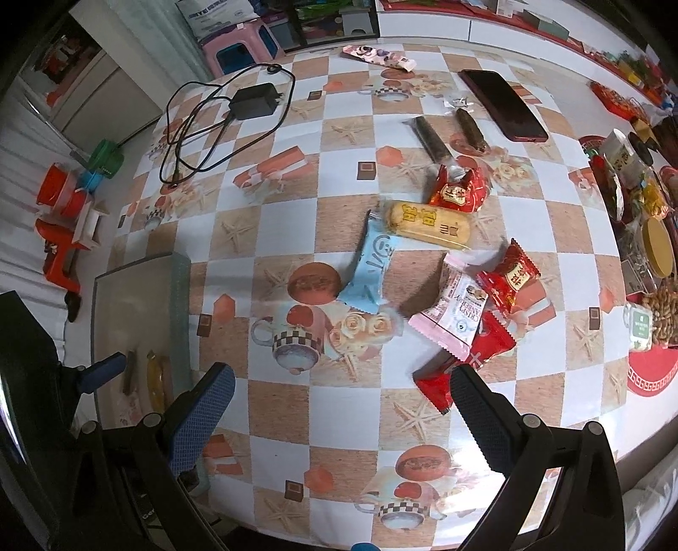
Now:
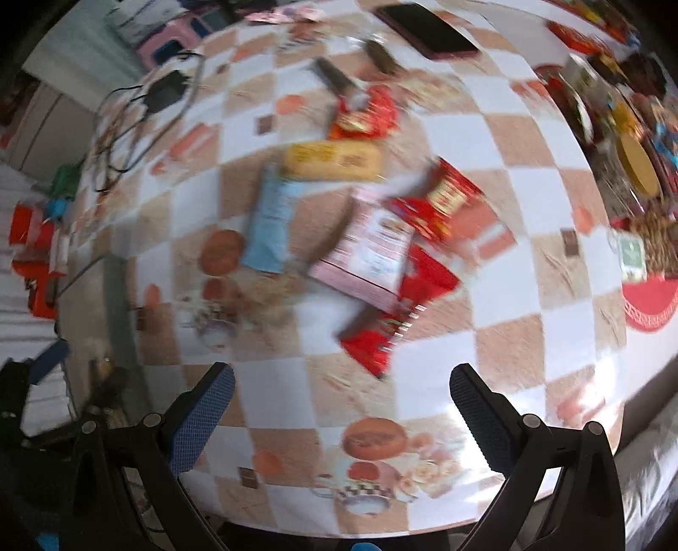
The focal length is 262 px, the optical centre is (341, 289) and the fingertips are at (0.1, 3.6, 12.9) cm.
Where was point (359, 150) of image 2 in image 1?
[454, 221]
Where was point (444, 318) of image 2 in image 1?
[497, 370]
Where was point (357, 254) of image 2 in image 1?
[447, 312]
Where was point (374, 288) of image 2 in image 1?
[457, 341]
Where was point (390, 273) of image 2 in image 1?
[471, 331]
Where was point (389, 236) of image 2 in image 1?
[472, 301]
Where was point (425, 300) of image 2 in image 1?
[490, 355]
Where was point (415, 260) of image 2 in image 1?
[485, 322]
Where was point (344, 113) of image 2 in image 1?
[447, 185]
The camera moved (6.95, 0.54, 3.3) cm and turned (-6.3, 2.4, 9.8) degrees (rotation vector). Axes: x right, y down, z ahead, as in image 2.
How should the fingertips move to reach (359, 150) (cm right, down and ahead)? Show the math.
In image 1: (454, 221)
Lens distortion: too large to triangulate
Estimated depth ≈ 18.9 cm
Right of the camera ≈ 1.5 cm
Down from the camera ≈ -11.2 cm
Offset = (right, down, depth) - fingertips = (1.5, -11.2, 18.9) - (0.1, 3.6, 12.9) = (1.4, -14.8, 6.0) cm
Would closing now pinch that exact spot? no
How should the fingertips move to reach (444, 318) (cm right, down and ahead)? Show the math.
In image 1: (497, 370)
Lens distortion: too large to triangulate
Estimated depth ≈ 18.7 cm
Right of the camera ≈ 7.9 cm
Down from the camera ≈ 2.2 cm
Offset = (right, down, depth) - fingertips = (7.9, 2.2, 18.7) - (0.1, 3.6, 12.9) = (7.8, -1.4, 5.8) cm
Would closing now pinch that exact spot? no
